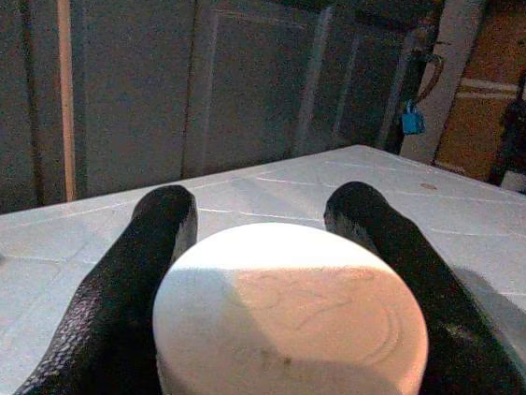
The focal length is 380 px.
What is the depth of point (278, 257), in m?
0.064
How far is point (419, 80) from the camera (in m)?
0.853
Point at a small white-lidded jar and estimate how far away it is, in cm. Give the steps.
Pixel: (290, 311)
Opposite edges: (153, 314), (422, 314)
Span in pixels = 422 - 153 = 269 px
Real span: about 4.1 cm
Distance from the camera = focal length * real span / span in pixels = 380 * 4.1 / 269 = 5.8 cm
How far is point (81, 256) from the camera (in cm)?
29.0
